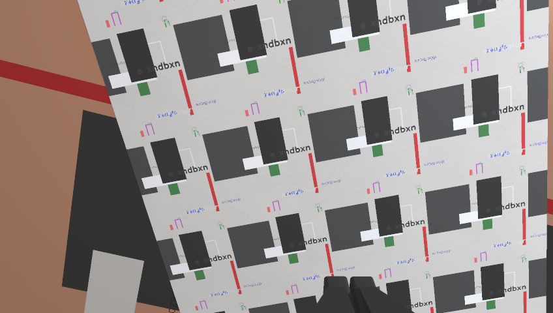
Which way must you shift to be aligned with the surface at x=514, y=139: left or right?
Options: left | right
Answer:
right
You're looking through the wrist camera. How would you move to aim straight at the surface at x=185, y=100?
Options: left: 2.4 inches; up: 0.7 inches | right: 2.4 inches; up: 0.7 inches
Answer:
left: 2.4 inches; up: 0.7 inches
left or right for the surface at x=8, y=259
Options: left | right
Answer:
left
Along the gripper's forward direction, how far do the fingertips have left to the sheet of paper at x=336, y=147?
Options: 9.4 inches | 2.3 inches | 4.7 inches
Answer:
4.7 inches
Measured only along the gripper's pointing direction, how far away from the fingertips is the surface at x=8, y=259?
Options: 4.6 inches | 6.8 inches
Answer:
4.6 inches
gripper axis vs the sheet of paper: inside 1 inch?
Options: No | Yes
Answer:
Yes
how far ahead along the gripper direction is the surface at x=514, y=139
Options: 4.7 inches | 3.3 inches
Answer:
4.7 inches
